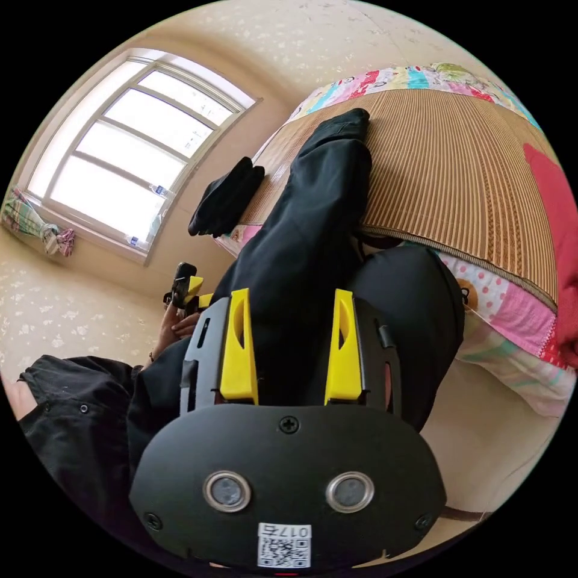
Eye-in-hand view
(1) Give me the range from the camera to the surface at column 202, row 156.
Solution: Maybe 108.9 cm.
(2) From where the camera is, is the surface at column 388, row 243 the more distant one compared to the surface at column 265, row 209? Write 1 for yes and 0 for no.
Solution: 0
(3) Along the viewing direction, how far away is the surface at column 193, row 167?
Solution: Looks like 110.2 cm.
(4) Could you figure out which of the surface at column 369, row 198 and the surface at column 147, row 270 is farther away?
Solution: The surface at column 147, row 270 is farther.
(5) Depth to the surface at column 142, row 288, please.
Solution: The camera is 122.2 cm from the surface at column 142, row 288.
